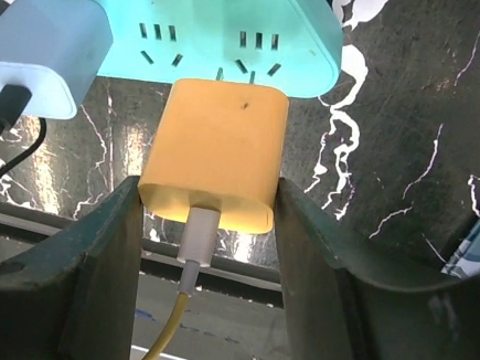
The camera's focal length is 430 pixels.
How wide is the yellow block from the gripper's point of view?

About 3.9 centimeters

